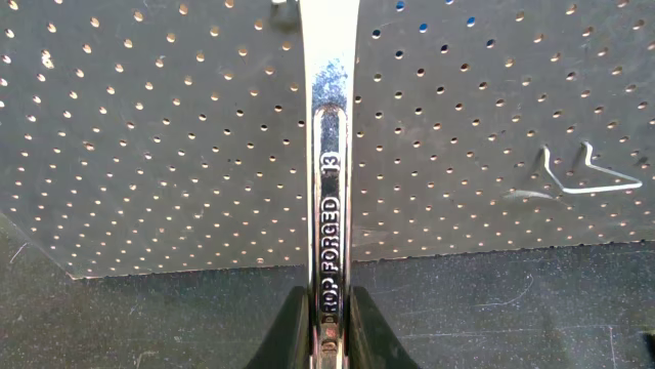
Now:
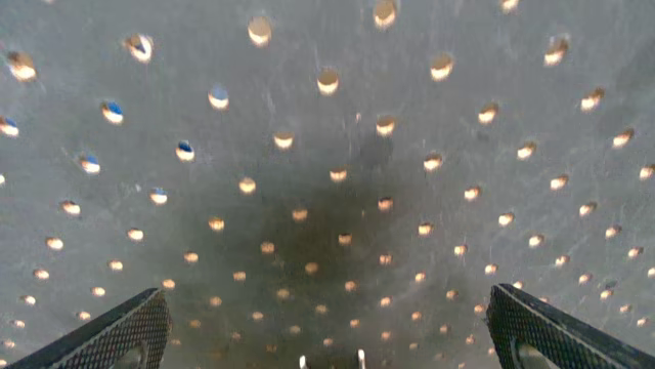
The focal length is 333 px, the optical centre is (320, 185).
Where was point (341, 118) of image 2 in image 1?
out of view
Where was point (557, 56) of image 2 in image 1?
out of view
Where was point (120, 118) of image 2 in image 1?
out of view
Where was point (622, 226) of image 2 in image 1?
out of view
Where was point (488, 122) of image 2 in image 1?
out of view
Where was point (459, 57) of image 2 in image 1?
out of view
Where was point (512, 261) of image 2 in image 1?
out of view
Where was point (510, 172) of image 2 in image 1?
out of view
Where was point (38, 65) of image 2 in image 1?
out of view
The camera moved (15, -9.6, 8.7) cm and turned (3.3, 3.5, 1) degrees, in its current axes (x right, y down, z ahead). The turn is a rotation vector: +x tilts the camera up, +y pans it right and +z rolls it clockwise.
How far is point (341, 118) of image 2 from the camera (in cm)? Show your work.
Same point in image 1: out of view, so can't triangulate
Estimated depth ≈ 8.5 cm
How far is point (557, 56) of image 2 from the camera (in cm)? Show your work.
Same point in image 1: out of view, so can't triangulate
Estimated depth ≈ 7.8 cm
